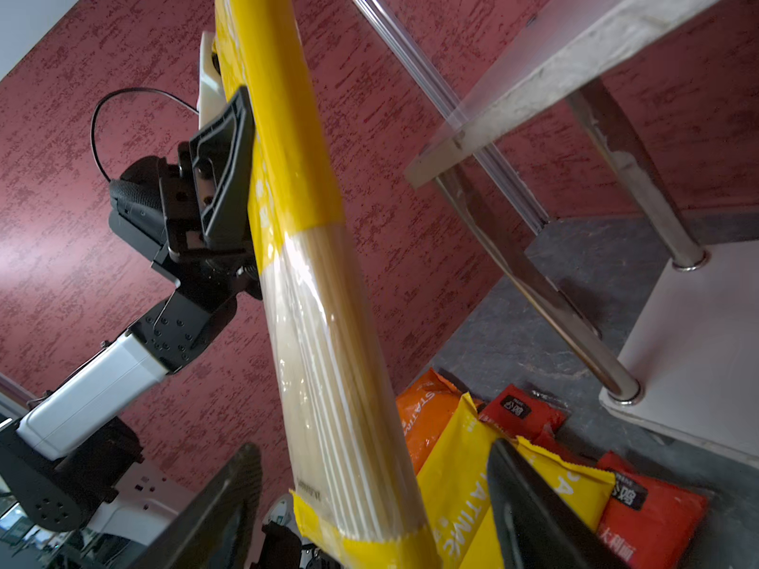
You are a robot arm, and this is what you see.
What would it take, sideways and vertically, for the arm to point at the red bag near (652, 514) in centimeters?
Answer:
22.4 to the right, 18.3 down
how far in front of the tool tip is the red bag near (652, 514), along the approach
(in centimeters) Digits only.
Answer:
8.2
